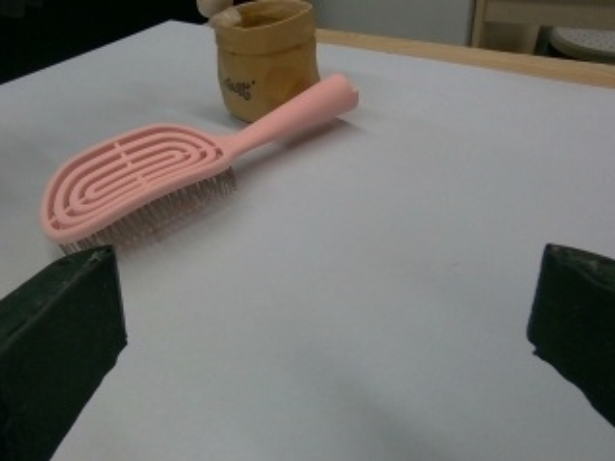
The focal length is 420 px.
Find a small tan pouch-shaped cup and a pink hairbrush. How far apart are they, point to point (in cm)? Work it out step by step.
Small tan pouch-shaped cup: at (268, 68), depth ≈ 29.8 cm
Pink hairbrush: at (155, 170), depth ≈ 24.5 cm
Gap in the image plane ≈ 10.3 cm
Depth gap = 29.8 − 24.5 = 5.3 cm
Straight-line distance = √(gap in the image plane² + depth gap²) = √(10.3² + 5.3²) = 11.6 cm
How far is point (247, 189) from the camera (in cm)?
27.4
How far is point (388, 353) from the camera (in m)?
0.17
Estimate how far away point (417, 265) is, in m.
0.20
